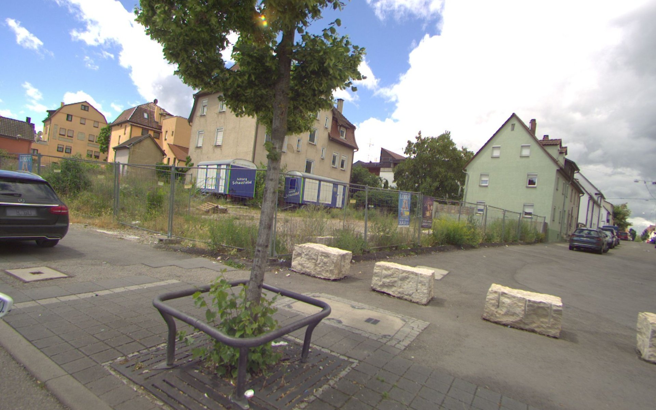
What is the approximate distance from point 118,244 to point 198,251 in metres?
2.06

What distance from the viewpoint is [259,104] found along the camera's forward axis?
129 inches

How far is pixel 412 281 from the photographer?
5.81m

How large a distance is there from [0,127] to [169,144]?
22907mm

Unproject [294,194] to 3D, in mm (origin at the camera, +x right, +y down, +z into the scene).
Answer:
(-2813, -1480, 26912)

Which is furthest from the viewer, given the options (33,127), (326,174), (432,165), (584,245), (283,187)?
(33,127)

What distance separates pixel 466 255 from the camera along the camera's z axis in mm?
12405

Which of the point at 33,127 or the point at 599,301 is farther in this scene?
the point at 33,127

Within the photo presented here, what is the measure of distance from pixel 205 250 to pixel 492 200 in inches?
1154

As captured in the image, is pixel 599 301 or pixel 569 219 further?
pixel 569 219

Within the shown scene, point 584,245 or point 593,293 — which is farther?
point 584,245

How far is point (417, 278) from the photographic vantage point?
5777mm

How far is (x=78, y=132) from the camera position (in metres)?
68.7

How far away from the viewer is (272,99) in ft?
9.35

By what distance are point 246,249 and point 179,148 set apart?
55174 mm

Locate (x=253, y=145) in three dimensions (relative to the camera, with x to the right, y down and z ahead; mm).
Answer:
(-6128, -5276, 26959)

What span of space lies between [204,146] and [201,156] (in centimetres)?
99

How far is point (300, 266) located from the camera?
22.8 ft

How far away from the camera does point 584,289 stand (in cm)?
904

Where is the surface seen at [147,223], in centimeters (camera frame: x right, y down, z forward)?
(-595, 29, 1104)

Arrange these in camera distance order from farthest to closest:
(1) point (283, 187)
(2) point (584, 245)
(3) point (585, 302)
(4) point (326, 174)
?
(4) point (326, 174) > (2) point (584, 245) > (3) point (585, 302) > (1) point (283, 187)

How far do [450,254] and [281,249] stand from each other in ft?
22.7

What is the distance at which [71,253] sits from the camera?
6.69 metres
